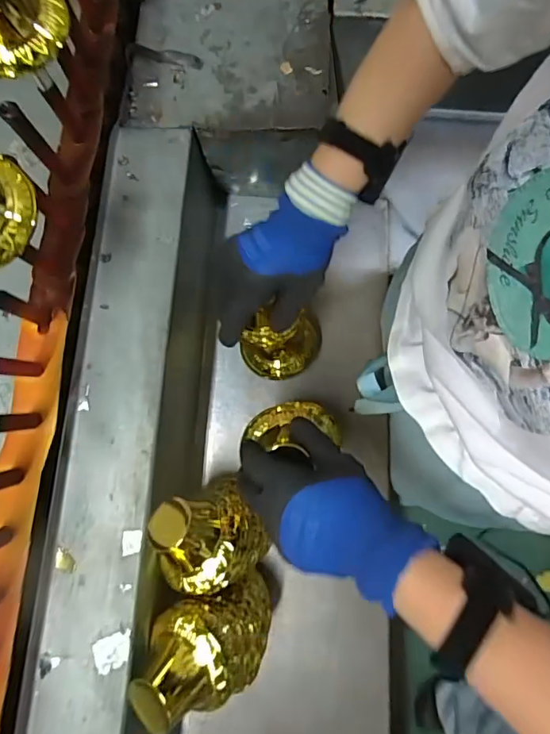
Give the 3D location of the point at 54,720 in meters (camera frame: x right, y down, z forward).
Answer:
(-0.203, 0.317, 0.510)

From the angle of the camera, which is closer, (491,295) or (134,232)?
(491,295)

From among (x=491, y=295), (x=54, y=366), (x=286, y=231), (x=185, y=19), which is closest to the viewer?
(x=491, y=295)

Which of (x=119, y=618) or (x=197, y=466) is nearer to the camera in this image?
(x=119, y=618)

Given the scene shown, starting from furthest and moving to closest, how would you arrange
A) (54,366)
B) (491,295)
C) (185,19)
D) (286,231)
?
(185,19), (54,366), (286,231), (491,295)

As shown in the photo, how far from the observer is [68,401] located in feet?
1.750

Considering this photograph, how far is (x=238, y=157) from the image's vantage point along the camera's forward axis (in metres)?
0.614

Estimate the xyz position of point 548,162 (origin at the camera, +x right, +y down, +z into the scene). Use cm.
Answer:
(13.4, -10.0, 22.5)

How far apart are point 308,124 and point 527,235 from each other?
389 mm

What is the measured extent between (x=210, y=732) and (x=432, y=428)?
1.638 ft

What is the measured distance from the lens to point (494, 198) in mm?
260

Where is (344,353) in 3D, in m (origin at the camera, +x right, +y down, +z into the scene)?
(0.106, -0.026, 0.755)

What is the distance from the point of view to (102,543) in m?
0.519

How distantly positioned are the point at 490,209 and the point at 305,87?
0.409m

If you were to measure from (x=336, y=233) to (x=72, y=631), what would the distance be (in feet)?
1.491

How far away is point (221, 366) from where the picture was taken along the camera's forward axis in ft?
2.356

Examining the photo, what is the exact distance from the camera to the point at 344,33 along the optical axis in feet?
1.932

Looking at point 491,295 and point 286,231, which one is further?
point 286,231

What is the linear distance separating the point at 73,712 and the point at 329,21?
0.823 meters

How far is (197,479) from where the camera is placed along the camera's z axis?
2.316ft

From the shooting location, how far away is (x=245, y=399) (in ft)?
2.394

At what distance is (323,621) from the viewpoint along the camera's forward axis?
2.334ft

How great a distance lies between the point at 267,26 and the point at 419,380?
50.3 cm
